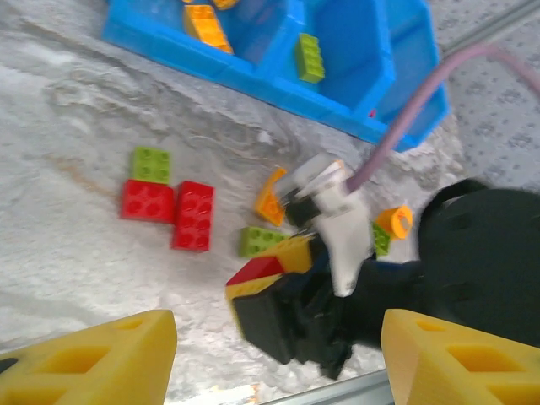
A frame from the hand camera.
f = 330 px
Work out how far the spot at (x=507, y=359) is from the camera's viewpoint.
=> approx. 64 millimeters
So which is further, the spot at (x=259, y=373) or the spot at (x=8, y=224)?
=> the spot at (x=259, y=373)
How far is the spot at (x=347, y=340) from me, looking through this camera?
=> approx. 207 millimeters
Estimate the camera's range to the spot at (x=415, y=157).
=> approx. 632 millimeters
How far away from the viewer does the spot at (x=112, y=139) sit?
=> approx. 296 millimeters
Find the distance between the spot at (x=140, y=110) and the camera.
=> approx. 318 millimeters
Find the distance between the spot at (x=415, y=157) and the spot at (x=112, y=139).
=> approx. 536 millimeters
